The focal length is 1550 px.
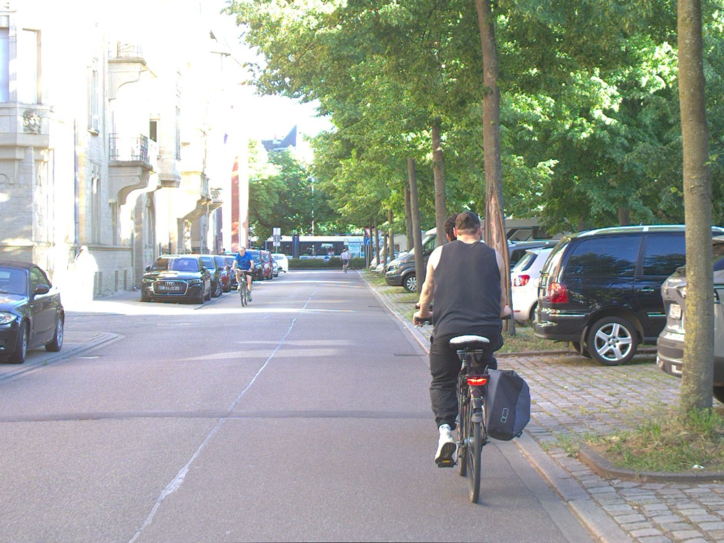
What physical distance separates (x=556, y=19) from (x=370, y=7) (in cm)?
280

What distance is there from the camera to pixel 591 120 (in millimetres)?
41484

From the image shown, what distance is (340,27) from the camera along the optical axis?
21677 mm

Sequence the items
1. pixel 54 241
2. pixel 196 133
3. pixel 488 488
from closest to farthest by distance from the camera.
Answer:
pixel 488 488
pixel 54 241
pixel 196 133

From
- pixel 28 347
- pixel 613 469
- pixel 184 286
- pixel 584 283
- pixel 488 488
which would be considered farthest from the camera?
pixel 184 286

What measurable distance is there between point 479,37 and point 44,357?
7.82m

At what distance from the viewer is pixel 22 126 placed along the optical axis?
134ft

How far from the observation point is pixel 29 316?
69.9 ft

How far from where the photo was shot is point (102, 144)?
159ft

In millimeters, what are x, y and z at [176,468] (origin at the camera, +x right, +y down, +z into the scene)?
(-1247, 1313, 10402)

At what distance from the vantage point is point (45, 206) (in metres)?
41.3

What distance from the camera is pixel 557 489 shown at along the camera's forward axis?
9705 mm

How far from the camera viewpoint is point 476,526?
838cm

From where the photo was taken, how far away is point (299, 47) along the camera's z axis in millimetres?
21343

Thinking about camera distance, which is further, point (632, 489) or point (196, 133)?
point (196, 133)

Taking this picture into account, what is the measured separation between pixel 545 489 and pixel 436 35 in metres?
16.8

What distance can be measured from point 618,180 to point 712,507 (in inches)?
1370

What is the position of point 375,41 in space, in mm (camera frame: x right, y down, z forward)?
(186, -3228, 21895)

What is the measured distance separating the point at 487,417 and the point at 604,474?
172 cm

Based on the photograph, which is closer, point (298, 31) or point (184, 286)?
point (298, 31)

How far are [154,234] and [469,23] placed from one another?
129 ft

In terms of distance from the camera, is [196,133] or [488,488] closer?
[488,488]

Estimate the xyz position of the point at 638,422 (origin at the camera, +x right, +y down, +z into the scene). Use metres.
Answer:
(2.31, 1.26, 13.01)
